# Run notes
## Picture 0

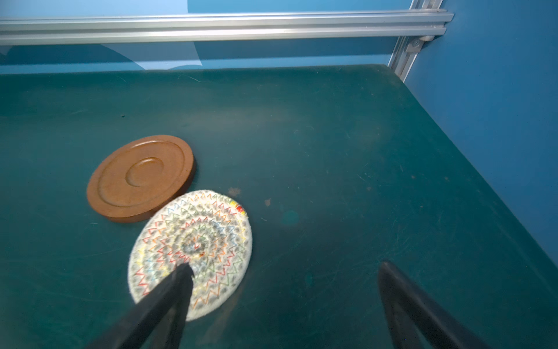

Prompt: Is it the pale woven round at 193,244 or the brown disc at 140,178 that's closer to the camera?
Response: The pale woven round.

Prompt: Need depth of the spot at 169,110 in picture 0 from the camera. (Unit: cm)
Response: 31.3 cm.

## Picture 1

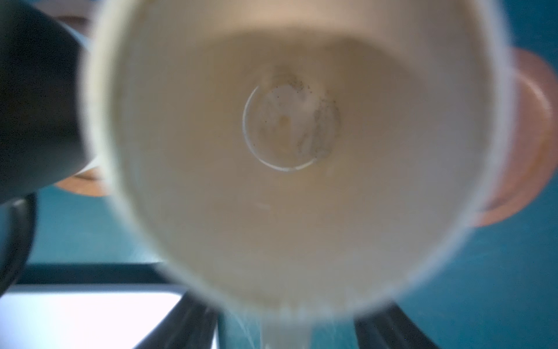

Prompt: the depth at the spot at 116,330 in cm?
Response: 15.8 cm.

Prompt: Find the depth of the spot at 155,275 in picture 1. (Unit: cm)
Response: 15.1 cm.

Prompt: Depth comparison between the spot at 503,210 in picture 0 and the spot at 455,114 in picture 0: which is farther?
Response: The spot at 455,114 in picture 0.

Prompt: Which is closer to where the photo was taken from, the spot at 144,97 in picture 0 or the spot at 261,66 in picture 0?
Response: The spot at 144,97 in picture 0.

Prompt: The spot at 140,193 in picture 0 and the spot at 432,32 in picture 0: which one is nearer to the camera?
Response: The spot at 140,193 in picture 0.

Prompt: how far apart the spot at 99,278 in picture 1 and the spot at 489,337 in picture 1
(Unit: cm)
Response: 32.1 cm.

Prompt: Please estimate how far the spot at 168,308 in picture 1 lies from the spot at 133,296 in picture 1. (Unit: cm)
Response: 2.7 cm.

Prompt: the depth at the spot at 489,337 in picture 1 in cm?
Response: 16.6 cm.

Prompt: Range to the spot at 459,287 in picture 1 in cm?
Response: 15.7 cm.

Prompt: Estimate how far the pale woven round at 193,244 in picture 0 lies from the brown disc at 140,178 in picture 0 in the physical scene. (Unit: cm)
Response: 10.9 cm.

